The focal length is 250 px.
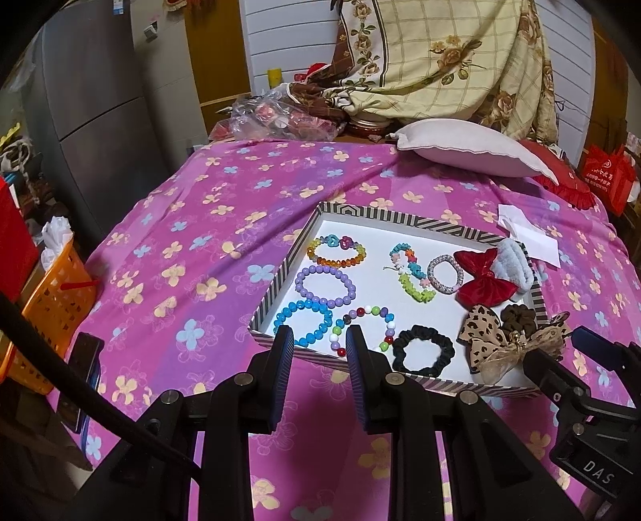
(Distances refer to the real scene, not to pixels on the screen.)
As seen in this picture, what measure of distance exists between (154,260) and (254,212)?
205mm

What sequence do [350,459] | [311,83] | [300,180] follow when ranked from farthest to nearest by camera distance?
1. [311,83]
2. [300,180]
3. [350,459]

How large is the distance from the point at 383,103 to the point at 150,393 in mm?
935

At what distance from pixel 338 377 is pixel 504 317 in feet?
0.703

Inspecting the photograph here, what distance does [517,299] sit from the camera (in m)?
0.252

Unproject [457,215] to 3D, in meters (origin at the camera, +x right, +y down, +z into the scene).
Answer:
(0.248, -0.098, 0.393)

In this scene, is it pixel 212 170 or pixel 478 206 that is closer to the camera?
pixel 478 206

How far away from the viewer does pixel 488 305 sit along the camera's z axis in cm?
24.1

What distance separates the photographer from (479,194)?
17.42 inches

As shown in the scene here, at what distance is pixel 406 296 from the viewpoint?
284mm

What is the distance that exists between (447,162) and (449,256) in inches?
11.31

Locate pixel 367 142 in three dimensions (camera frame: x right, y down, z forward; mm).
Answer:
(160, -435, 754)

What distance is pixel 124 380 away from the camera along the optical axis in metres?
0.217

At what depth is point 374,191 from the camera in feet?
1.488

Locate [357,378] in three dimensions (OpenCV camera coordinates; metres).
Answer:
(0.014, 0.042, 0.087)

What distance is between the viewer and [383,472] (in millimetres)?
158

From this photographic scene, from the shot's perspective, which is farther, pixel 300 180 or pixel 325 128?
pixel 325 128

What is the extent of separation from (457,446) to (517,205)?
551mm

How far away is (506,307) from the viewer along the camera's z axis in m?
0.239

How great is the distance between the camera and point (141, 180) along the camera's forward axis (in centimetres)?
99.0

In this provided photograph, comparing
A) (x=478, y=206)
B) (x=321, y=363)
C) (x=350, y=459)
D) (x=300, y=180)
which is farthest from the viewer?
(x=300, y=180)

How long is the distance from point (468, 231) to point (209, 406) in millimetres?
367

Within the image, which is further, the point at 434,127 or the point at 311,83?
the point at 311,83
